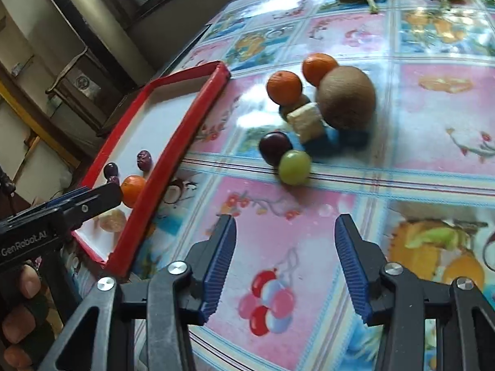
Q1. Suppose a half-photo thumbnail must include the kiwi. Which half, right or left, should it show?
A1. right

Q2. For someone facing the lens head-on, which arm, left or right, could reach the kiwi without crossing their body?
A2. left

